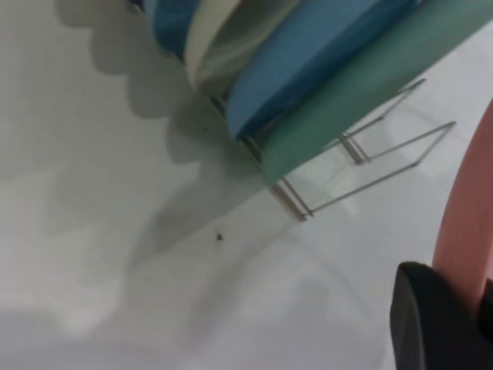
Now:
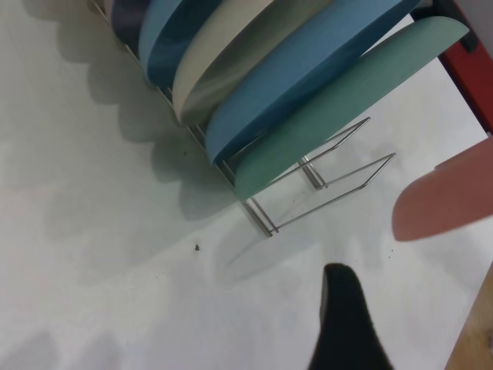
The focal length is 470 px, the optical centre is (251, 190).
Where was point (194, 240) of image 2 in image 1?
[216, 228]
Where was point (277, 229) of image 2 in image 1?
[312, 212]
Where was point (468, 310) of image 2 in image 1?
out of view
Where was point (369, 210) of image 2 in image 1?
[422, 187]
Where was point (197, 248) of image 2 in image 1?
[219, 238]
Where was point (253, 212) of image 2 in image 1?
[285, 194]
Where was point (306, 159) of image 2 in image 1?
[347, 132]
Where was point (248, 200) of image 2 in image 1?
[279, 182]
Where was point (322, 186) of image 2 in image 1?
[364, 161]
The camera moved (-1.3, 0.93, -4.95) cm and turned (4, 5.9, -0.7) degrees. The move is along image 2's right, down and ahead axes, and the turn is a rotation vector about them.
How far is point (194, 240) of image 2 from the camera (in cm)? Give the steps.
Match in image 1: (216, 228)
Lens distortion: small
Corrected for the turn = (216, 228) rotated by (-4, -5.9, 0.7) degrees = (166, 261)
Disparity in x = 166 - 194 = -28 px
Pixels from centre = 166 - 251 = -85 px
Depth = (focal length * move right - pixels from centre * move ahead) / disparity = (470 * (-1.3) - (-85) * (-4.95)) / (-28) = (-611 - 420.75) / (-28) = -1031.75 / (-28) = 36.8 cm
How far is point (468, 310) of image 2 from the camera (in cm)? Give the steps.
Match in image 1: out of view, so can't triangulate
Depth by eye ≈ 54.1 cm
